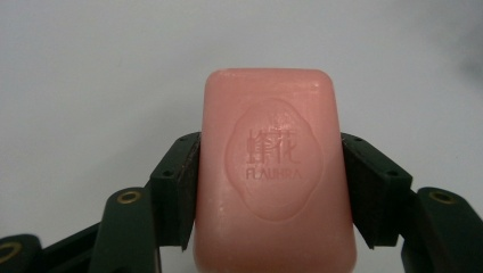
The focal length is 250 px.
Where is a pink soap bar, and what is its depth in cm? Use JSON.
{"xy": [273, 222], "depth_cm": 7.5}
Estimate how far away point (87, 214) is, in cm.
14.3
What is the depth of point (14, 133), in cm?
16.1
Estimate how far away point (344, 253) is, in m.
0.074
